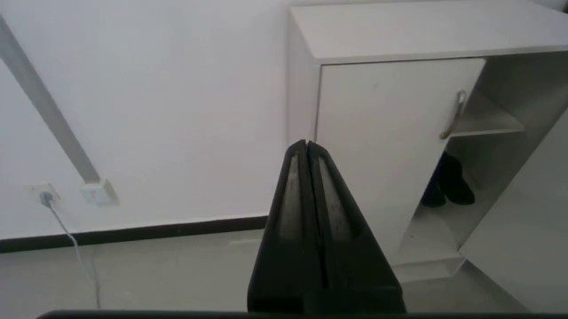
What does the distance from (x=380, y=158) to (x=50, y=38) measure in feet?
2.429

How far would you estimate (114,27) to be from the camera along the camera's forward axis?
61.8 cm

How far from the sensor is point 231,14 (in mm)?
628

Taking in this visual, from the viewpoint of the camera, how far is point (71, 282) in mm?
1005

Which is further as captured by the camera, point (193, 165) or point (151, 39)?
point (193, 165)

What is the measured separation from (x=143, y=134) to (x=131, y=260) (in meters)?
0.534

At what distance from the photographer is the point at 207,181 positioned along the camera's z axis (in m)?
0.953

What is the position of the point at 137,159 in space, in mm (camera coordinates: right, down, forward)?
(-436, -13, 860)

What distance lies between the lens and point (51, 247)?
1082 millimetres

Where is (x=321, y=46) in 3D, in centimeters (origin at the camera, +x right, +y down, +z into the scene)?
(5.7, -17.3, 42.3)

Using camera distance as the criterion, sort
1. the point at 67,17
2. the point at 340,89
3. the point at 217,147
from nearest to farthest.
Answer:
the point at 340,89 < the point at 67,17 < the point at 217,147

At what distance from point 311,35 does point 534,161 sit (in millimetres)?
599

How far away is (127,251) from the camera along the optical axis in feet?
3.548

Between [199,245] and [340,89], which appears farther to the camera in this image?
[199,245]

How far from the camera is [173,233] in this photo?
110.6cm

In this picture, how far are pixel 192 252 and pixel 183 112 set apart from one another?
56.7 cm

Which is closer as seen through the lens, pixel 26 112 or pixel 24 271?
pixel 26 112

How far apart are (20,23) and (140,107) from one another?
10.79 inches

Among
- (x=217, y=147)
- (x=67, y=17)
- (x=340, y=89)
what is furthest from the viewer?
(x=217, y=147)

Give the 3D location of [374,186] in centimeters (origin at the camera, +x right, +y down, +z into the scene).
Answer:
(19.1, 4.7, 60.2)

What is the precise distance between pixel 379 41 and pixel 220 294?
91.0 centimetres

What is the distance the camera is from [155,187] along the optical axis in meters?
0.944

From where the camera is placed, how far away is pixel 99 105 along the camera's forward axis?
73.4cm
